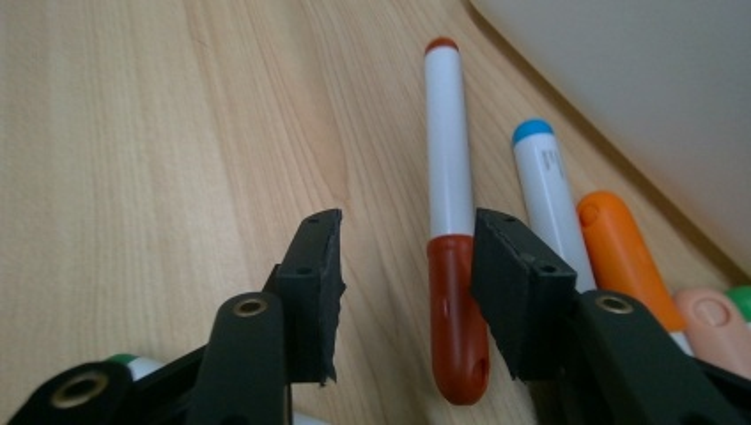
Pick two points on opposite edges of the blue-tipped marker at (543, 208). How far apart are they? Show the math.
True size: about 1.4 cm
Opposite edges: (528, 213), (572, 201)
Size in pixels = sqrt((572 - 528)^2 + (213 - 201)^2) = 46 px
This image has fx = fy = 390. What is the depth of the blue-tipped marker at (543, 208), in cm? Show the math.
Depth = focal length * true size / size in pixels = 390 * 1.4 / 46 = 11.9 cm
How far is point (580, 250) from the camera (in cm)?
11.8
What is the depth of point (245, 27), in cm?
17.6
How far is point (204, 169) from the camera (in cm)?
14.5
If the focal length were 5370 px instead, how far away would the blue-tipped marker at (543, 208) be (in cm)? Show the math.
Depth = focal length * true size / size in pixels = 5370 * 1.4 / 46 = 163.4 cm
